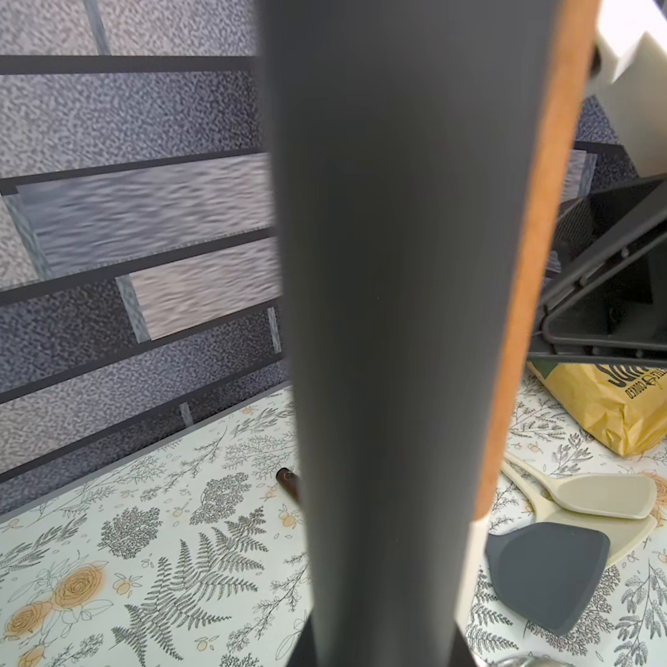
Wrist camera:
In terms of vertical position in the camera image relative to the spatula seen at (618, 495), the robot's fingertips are further down.
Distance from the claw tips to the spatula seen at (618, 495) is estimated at 42.5 cm.
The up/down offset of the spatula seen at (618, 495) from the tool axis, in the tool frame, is 21.2 cm down.
